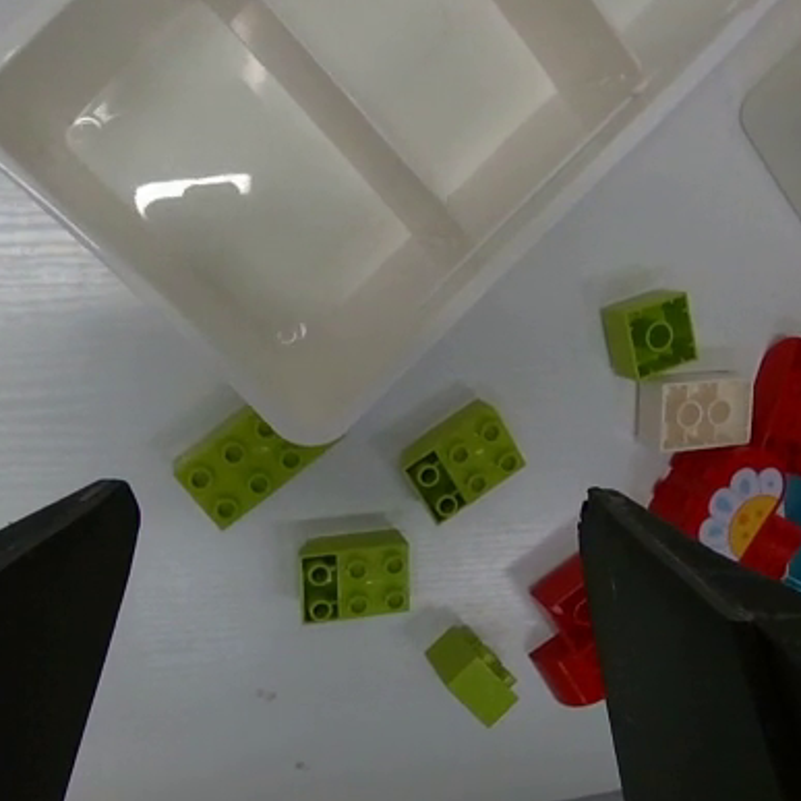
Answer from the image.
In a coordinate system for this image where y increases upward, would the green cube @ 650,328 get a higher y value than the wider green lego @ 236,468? yes
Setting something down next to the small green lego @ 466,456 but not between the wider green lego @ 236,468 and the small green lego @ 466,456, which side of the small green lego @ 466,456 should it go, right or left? right
